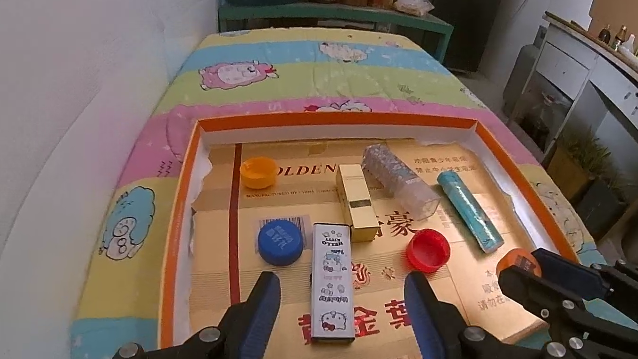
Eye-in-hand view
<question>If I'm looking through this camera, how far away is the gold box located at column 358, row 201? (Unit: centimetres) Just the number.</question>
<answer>20.4</answer>
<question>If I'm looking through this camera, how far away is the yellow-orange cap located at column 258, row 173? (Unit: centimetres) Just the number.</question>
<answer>22.4</answer>
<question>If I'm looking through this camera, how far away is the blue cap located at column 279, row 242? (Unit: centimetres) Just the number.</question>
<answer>17.9</answer>
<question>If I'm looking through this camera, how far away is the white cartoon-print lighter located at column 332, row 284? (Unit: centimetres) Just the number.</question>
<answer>16.8</answer>
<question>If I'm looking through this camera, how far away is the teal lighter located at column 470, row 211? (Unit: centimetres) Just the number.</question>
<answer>22.7</answer>
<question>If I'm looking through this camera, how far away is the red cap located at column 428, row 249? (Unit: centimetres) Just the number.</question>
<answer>20.1</answer>
